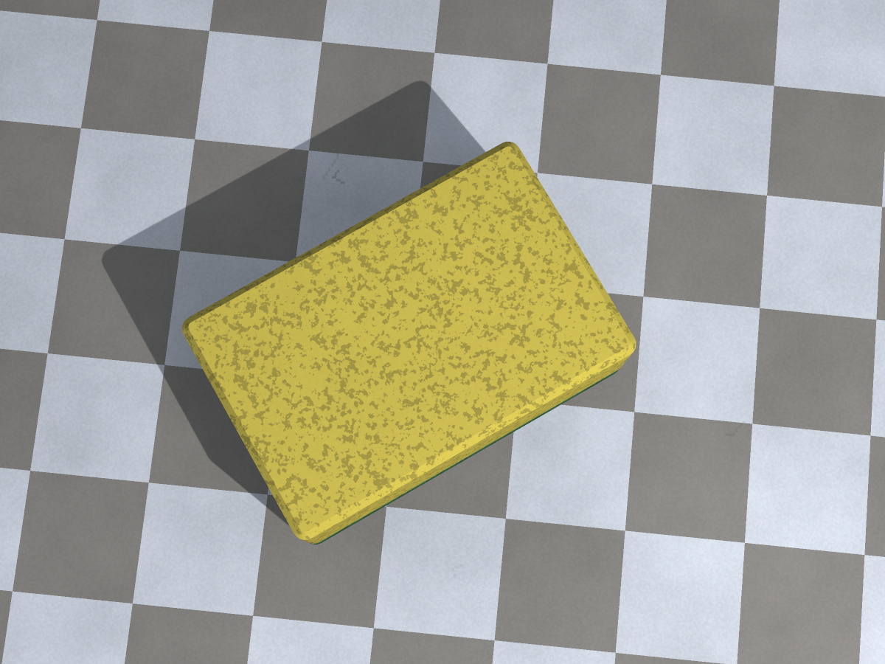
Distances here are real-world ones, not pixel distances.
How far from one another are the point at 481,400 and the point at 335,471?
42 mm

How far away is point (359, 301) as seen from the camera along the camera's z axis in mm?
399

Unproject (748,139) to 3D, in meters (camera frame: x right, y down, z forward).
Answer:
(0.091, -0.057, 0.447)

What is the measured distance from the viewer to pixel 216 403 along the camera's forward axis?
432mm

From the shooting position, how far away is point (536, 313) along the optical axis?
1.308 ft

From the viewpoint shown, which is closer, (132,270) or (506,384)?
(506,384)

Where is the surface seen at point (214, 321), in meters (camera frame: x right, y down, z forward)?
(-0.061, -0.003, 0.398)

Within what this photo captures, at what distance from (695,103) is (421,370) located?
12.5cm

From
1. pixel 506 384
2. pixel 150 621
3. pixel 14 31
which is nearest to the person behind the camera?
pixel 506 384

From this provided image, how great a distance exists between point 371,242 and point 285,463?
0.208 feet

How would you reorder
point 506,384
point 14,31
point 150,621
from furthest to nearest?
point 14,31
point 150,621
point 506,384

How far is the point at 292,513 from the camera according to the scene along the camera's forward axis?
0.39 meters

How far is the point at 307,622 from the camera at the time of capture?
42.1cm

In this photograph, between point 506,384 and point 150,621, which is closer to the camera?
point 506,384

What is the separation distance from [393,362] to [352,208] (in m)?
0.07

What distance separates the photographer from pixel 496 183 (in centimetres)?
40.5

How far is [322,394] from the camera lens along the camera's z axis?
0.40 m

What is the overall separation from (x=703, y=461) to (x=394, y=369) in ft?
0.32

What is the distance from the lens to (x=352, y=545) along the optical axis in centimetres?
42.5

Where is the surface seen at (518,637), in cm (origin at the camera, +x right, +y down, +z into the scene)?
(2.2, 8.6, 42.1)

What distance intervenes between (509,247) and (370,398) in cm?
5.5

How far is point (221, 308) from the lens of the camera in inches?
15.69

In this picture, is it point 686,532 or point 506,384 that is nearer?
point 506,384
